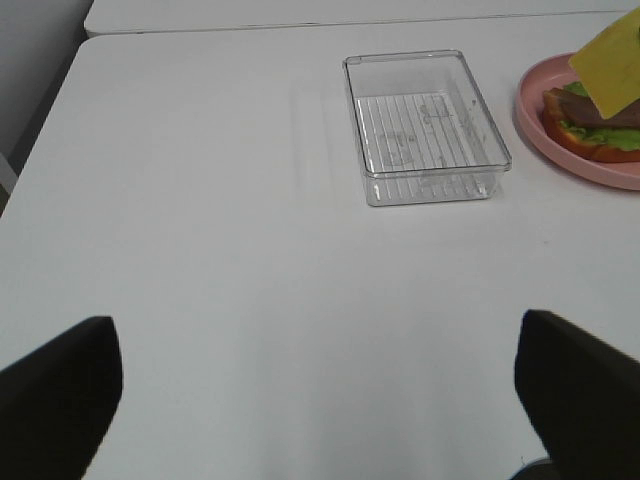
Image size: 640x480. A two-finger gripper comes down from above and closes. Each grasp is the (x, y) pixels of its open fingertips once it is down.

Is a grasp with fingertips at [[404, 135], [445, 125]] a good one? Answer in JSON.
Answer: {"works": false, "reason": "misses"}

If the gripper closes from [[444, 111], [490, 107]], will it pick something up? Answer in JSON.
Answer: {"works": true}

